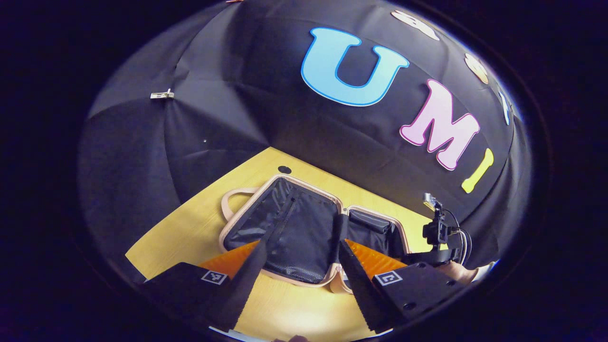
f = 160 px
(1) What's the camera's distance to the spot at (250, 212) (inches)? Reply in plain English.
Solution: The camera sees the spot at (250, 212) at a depth of 13 in.
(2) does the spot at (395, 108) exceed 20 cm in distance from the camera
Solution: yes
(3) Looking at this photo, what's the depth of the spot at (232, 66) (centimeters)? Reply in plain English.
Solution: The camera sees the spot at (232, 66) at a depth of 40 cm.
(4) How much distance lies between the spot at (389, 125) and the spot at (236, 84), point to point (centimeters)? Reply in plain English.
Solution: Measured in 3D, the distance from the spot at (389, 125) to the spot at (236, 84) is 61 cm.
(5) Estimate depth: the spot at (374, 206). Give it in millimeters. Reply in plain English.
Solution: The spot at (374, 206) sits 614 mm from the camera.
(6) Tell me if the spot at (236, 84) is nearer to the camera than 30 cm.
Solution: no
